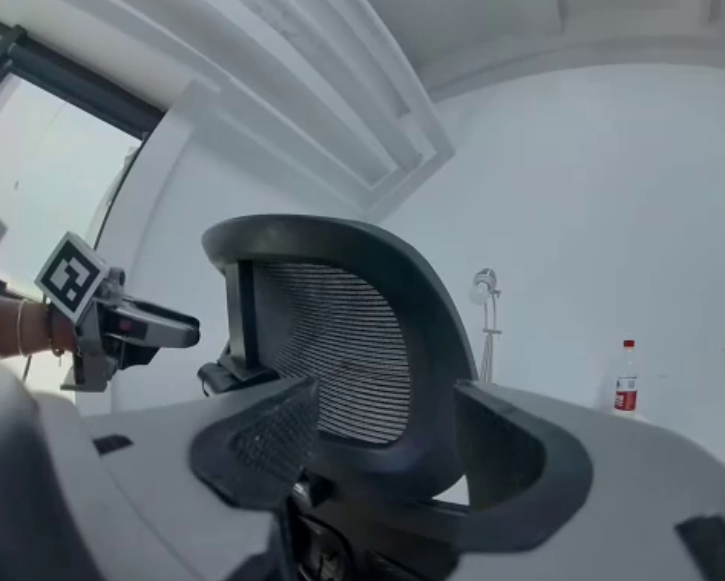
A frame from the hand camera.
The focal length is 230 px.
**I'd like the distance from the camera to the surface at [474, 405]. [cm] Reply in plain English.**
The distance from the camera to the surface at [474, 405] comes out to 7.4 cm.

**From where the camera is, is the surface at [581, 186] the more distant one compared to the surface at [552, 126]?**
No.

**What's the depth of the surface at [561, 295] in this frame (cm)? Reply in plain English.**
Measured from the camera, the surface at [561, 295] is 61.6 cm away.

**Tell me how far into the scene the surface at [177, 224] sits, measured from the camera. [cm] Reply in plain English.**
Relative to the camera, the surface at [177, 224] sits at a depth of 61.1 cm.

